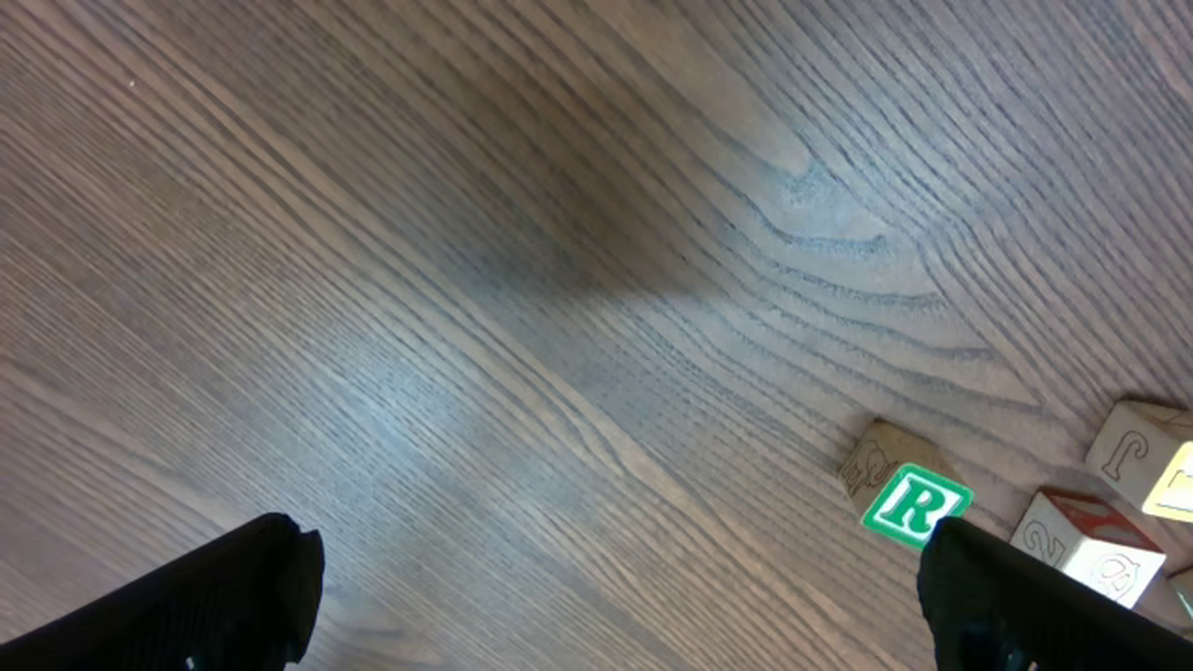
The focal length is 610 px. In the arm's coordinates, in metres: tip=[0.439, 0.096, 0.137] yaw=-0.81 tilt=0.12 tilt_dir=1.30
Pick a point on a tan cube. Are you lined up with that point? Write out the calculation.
Tan cube: pixel (1141, 453)
Spot straight below the gripper: (619, 297)
Error right in the picture ~ 0.186 m
Error up in the picture ~ -0.044 m
Picture right, in the arm's axes = (cos(yaw), sin(yaw)) = (cos(-0.81), sin(-0.81)) = (0.689, -0.724)
Picture up, in the arm's axes = (-sin(yaw), cos(yaw)) = (0.724, 0.689)
Move = error right * picture right + error up * picture up = 0.186 * (0.689, -0.724) + (-0.044) * (0.724, 0.689) = (0.096, -0.165) m
Goal = tip + move = (0.439, 0.096) + (0.096, -0.165) = (0.535, -0.069) m
Distance to move = sqrt(0.096**2 + (-0.165)**2) = 0.191 m
Lined up (within 0.02 m)? 0.191 >= 0.02, so no
